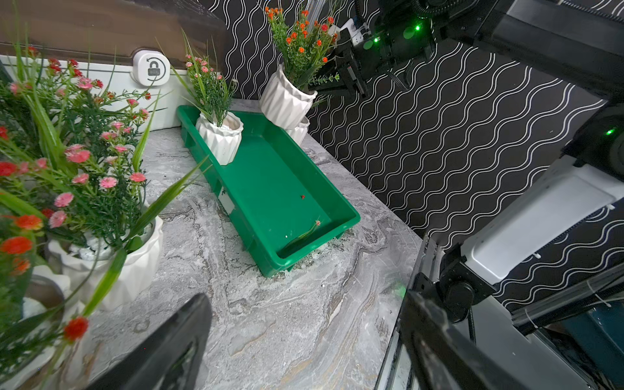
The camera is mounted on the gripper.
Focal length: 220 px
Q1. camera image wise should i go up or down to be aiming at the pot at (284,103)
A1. Up

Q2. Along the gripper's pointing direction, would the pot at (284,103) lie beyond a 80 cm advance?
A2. Nope

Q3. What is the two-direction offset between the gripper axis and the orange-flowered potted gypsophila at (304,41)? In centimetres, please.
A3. Left: 0.6 cm, up: 12.3 cm

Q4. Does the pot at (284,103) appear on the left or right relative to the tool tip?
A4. Left

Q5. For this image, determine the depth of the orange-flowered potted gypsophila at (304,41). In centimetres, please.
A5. 35.6 cm

